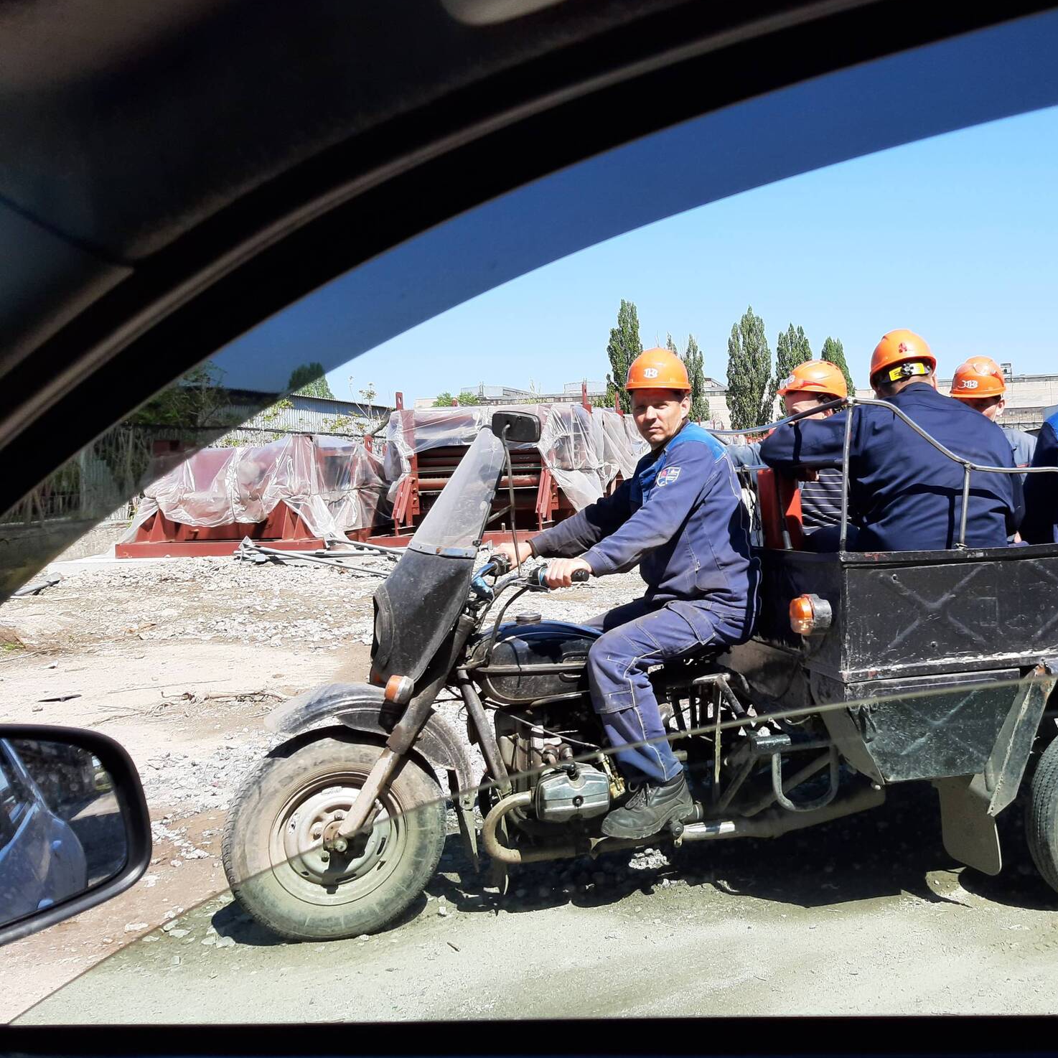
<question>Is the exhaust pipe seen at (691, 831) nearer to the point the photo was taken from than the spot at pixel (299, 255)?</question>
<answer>no</answer>
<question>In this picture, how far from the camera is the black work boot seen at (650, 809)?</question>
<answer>Depth: 466 centimetres.</answer>
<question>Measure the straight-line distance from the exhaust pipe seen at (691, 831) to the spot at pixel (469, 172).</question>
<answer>Close to 188 centimetres.</answer>
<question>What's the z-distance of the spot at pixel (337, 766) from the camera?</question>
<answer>Depth: 609 centimetres.</answer>
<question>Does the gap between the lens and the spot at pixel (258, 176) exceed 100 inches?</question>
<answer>yes</answer>
